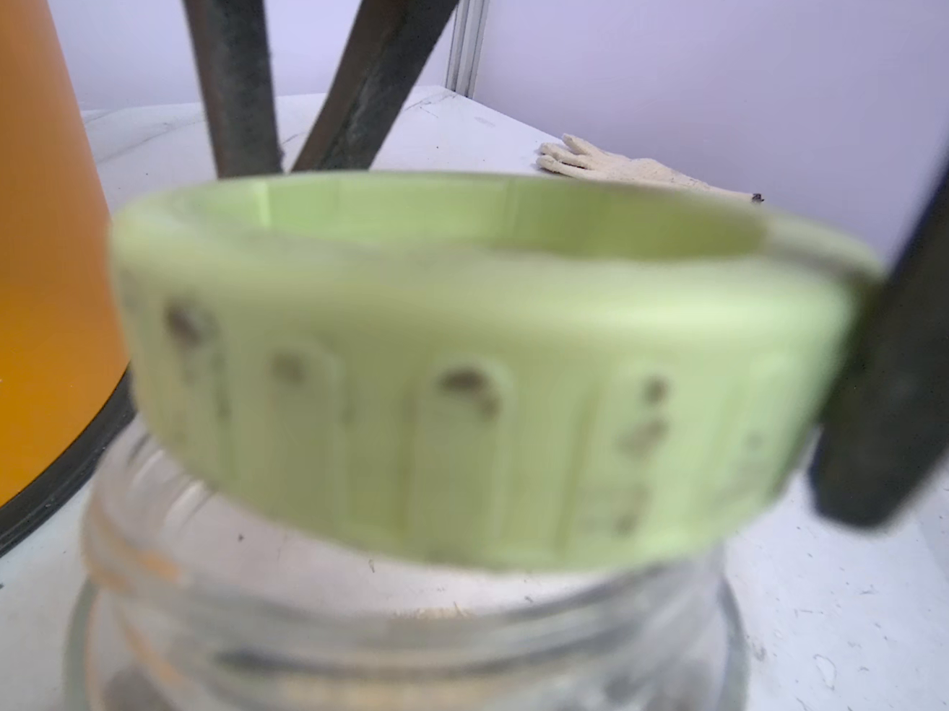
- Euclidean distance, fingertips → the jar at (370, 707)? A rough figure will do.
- 0.02 m.
